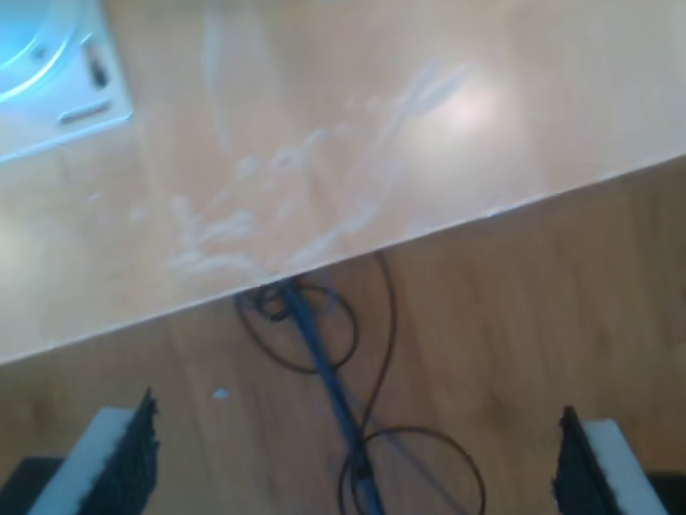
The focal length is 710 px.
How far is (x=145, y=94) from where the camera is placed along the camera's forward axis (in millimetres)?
418

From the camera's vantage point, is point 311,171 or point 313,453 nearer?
point 311,171

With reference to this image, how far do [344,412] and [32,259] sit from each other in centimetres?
92.3

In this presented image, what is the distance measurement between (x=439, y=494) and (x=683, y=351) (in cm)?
50.5

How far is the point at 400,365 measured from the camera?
1.28 meters

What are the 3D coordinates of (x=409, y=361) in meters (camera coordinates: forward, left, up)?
(1.278, -0.119, -0.186)

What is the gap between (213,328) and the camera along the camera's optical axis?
1276 mm

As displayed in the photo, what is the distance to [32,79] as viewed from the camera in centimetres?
40.1

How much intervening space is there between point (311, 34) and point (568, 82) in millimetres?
154

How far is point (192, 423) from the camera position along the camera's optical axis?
1.29 meters

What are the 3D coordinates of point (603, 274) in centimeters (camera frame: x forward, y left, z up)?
(126.0, -46.2, -3.0)

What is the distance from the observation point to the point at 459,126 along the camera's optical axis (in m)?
0.42

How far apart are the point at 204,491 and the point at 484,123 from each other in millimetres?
1072

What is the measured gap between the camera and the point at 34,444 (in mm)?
1300

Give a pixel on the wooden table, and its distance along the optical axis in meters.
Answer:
(459, 104), 0.421 meters

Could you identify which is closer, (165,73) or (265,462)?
(165,73)

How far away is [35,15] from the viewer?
39.3 cm
